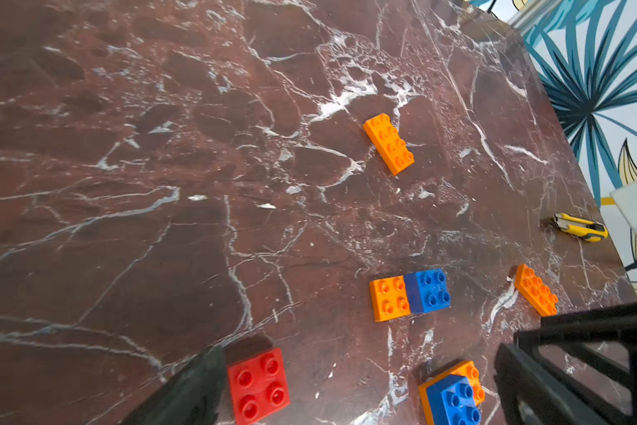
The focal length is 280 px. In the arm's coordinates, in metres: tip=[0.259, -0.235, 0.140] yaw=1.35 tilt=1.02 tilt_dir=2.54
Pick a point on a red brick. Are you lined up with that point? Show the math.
Red brick: at (259, 385)
Spot straight below the gripper: (270, 350)
Gap right in the image: about -0.004 m
Gap up in the image: about -0.018 m
Image right, in the arm's axes = (cos(yaw), sin(yaw)) = (cos(1.35), sin(1.35)) = (0.219, 0.976)
Image up, in the arm's axes = (-sin(yaw), cos(yaw)) = (-0.976, 0.219)
Move = gap right * image right + gap up * image up = -0.004 * (0.219, 0.976) + (-0.018) * (-0.976, 0.219) = (0.017, -0.008) m
Target = tip + move = (0.259, -0.235) + (0.017, -0.008) = (0.276, -0.243) m
Distance to move = sqrt(0.017^2 + (-0.008)^2) = 0.019 m
Lined up (within 0.02 m)? 0.019 < 0.02, so yes
